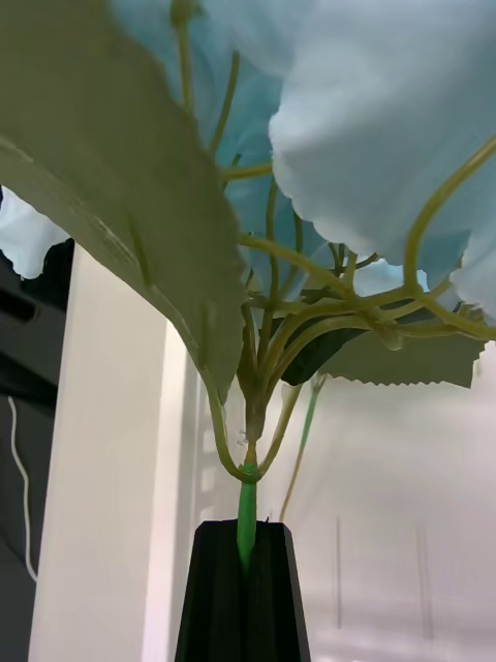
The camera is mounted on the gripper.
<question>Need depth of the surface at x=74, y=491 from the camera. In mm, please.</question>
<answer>About 372 mm</answer>
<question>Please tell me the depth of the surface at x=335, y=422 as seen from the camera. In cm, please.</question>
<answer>About 31.8 cm</answer>
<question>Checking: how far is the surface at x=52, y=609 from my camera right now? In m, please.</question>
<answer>About 0.350 m</answer>
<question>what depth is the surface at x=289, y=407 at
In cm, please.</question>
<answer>About 33.0 cm</answer>
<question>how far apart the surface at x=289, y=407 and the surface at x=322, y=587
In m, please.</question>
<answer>About 0.132 m</answer>
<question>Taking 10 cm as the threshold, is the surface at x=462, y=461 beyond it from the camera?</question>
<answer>Yes</answer>
